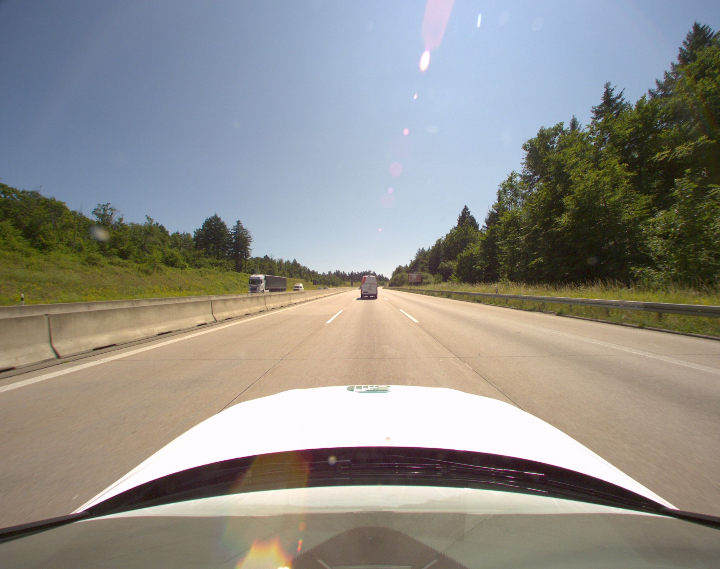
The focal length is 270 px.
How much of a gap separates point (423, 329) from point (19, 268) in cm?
4221

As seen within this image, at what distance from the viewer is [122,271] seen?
39.8m

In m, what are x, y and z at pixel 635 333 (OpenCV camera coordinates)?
(7.67, 1.43, 7.64)

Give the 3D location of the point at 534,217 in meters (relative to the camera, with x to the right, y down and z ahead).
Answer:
(20.53, -7.75, 32.66)

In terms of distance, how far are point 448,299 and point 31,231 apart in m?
88.9

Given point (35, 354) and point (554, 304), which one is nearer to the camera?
point (35, 354)

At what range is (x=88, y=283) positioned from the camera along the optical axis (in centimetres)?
3236

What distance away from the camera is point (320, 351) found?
617 cm

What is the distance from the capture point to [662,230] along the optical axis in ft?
44.0

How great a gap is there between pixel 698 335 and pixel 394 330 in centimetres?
823

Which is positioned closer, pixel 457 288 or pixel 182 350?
pixel 182 350

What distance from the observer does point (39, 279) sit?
27.8 m

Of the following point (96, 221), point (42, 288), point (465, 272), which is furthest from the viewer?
point (96, 221)

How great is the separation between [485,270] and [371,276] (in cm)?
3254

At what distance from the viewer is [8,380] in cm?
448

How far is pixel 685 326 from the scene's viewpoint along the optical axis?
7.77 metres

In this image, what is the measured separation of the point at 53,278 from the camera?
96.3ft

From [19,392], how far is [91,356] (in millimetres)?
2466

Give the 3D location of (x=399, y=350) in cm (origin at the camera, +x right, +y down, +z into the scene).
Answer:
(78, 153, 620)

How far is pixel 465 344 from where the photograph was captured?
21.6 feet

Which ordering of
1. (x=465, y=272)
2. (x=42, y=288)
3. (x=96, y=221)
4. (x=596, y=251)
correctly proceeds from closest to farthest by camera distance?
(x=596, y=251)
(x=42, y=288)
(x=465, y=272)
(x=96, y=221)

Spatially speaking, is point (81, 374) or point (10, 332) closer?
point (81, 374)

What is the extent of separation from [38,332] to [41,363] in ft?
2.32
